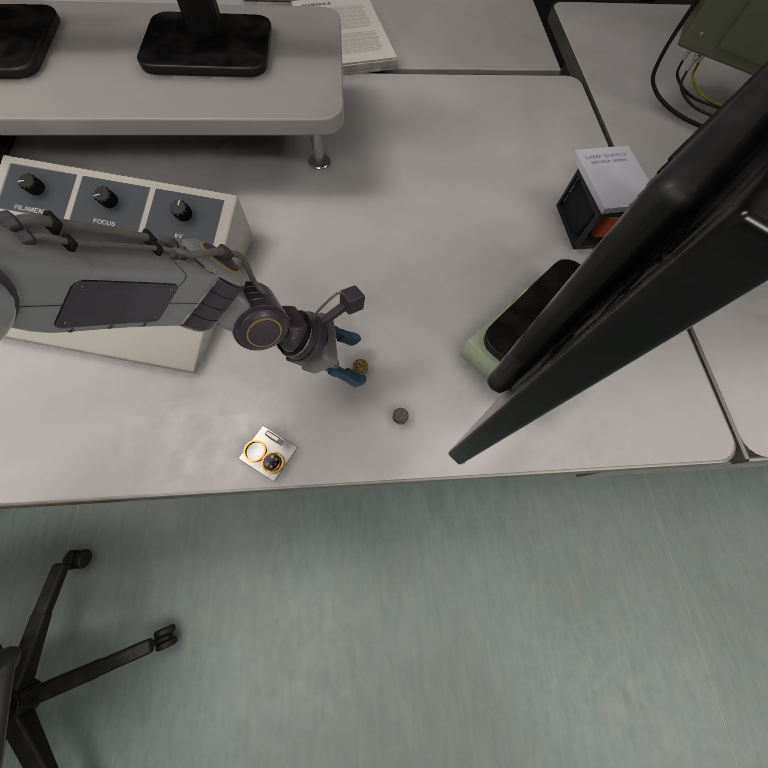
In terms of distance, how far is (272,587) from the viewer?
1118mm

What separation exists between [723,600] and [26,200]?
208.8 cm

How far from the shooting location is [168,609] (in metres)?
1.085

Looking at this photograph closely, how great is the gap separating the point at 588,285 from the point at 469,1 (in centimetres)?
132.2

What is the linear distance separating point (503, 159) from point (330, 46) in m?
0.413

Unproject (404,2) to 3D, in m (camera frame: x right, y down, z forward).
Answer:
(0.059, -1.098, 1.009)

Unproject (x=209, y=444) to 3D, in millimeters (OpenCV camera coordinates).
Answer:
(-265, 92, 533)

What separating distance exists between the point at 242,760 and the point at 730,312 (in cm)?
159.9

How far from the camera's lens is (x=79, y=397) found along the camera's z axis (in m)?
0.551

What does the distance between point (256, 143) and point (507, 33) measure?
2.593 feet

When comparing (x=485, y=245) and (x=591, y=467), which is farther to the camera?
(x=485, y=245)

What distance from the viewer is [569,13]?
1.024 m

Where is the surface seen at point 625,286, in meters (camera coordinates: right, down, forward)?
(0.129, -0.052, 0.187)

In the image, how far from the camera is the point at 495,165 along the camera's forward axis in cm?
78.0

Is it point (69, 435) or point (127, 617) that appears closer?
point (69, 435)

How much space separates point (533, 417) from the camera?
0.775ft

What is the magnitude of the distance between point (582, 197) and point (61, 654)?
1.800 meters

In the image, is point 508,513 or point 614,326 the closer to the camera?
point 614,326

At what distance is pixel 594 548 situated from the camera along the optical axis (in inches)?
47.19

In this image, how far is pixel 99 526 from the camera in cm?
116.1

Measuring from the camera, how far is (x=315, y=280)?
64.9cm

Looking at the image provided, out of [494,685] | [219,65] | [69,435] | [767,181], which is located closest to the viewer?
[767,181]

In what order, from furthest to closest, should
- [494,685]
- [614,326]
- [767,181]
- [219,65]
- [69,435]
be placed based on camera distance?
1. [494,685]
2. [219,65]
3. [69,435]
4. [614,326]
5. [767,181]
